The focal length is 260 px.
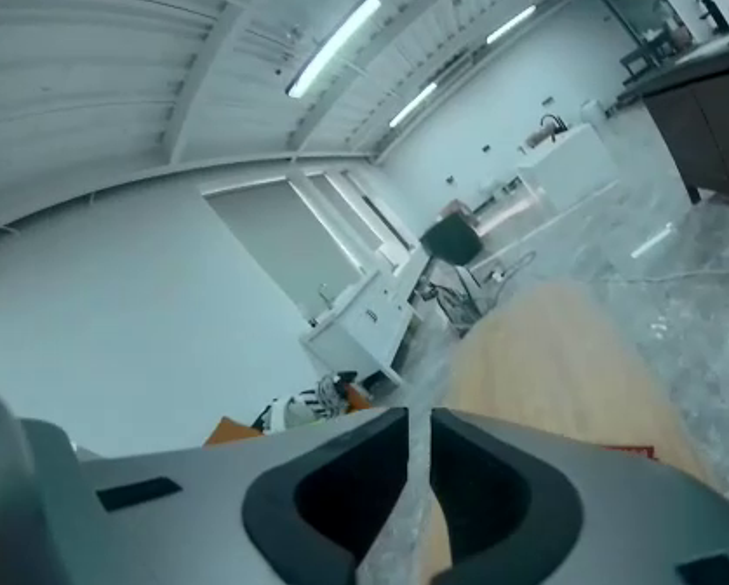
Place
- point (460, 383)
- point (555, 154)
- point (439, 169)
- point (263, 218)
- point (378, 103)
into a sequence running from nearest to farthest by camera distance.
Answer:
point (460, 383) → point (555, 154) → point (263, 218) → point (378, 103) → point (439, 169)

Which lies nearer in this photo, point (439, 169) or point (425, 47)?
point (425, 47)

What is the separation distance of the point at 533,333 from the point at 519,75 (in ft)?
18.392

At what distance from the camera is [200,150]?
245.7 centimetres

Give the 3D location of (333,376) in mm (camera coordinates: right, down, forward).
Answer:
(-191, 491, 1526)

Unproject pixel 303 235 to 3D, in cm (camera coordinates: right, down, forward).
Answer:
(-79.6, -72.1, 338.1)

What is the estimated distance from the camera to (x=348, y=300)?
7.430 ft

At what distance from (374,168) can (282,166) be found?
2.427 meters

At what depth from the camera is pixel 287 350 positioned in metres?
2.252

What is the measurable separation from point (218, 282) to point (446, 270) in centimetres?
310.0

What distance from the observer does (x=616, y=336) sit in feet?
1.334

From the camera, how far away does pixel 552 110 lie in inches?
138.85

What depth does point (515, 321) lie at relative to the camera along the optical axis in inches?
30.43

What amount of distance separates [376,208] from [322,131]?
5.788 ft

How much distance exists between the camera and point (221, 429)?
1515 millimetres

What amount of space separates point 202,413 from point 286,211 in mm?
2587

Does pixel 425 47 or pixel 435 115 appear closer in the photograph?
pixel 425 47

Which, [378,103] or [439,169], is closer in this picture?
[378,103]

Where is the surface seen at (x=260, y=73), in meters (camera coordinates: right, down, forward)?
(-1.092, -2.038, 2.043)

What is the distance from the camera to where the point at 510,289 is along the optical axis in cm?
182.6

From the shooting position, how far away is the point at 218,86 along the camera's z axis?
6.096 ft

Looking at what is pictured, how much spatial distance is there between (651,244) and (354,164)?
5.183m

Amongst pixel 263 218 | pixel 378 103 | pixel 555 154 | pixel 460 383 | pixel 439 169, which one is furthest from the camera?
pixel 439 169
